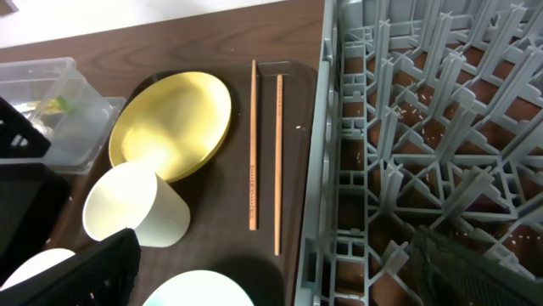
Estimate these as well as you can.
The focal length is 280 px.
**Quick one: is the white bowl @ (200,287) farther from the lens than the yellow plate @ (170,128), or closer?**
Closer

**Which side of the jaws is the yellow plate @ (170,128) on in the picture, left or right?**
Left

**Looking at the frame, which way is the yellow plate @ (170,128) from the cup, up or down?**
Up

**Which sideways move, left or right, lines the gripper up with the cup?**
Left

